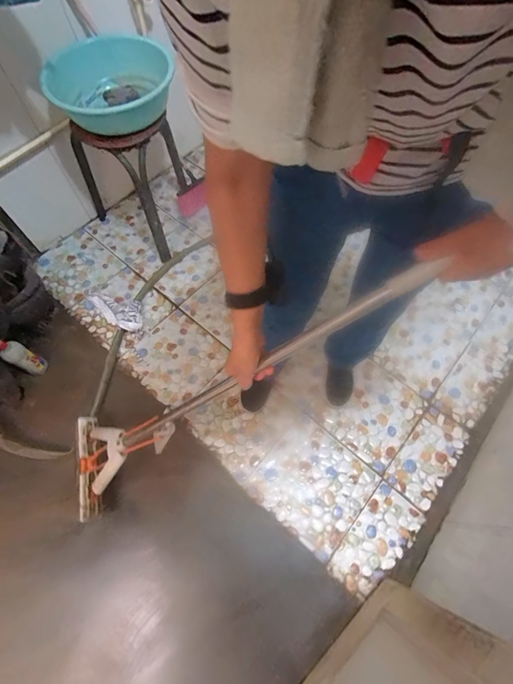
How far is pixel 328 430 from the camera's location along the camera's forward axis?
1.05m

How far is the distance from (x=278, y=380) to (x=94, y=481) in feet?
1.92

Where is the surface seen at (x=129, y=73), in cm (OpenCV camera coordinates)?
(-41.0, -86.4, 106.2)

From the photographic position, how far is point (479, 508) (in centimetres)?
88.7

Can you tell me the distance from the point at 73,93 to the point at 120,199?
467mm

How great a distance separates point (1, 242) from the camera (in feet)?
2.57

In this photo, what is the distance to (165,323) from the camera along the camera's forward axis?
1.22 metres

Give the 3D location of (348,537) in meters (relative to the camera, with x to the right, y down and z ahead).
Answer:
(0.252, 0.536, 0.904)

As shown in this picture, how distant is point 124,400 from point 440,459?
100.2cm

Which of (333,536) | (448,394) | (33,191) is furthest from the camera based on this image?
(33,191)

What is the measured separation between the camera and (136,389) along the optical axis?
3.649 ft

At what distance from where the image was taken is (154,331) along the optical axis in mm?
1199

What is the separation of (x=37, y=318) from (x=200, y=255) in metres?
0.63

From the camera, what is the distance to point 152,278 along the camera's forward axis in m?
1.29

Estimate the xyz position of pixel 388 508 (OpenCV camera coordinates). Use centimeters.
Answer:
(37.3, 47.1, 93.2)

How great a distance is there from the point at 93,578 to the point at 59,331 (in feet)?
2.55

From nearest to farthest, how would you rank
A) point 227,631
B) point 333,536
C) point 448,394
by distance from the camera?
point 227,631, point 333,536, point 448,394

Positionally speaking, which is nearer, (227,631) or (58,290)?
(227,631)

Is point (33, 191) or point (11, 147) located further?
point (33, 191)

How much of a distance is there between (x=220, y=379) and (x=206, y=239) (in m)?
0.62

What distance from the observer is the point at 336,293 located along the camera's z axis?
120.4 centimetres

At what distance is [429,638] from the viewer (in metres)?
0.55
